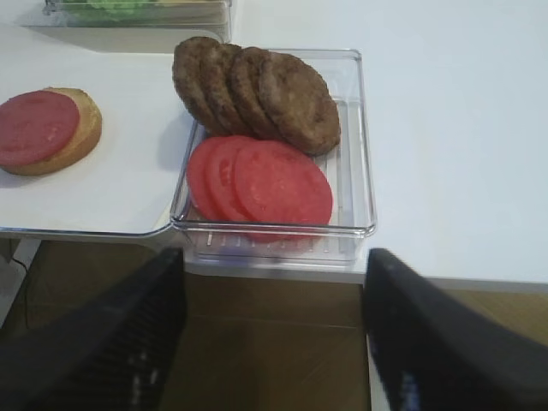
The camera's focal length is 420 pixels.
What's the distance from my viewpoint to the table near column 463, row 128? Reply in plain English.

About 15.2 inches.

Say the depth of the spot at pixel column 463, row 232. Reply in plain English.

About 12.5 inches from the camera.

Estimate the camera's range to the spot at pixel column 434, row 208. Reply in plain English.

About 13.1 inches.

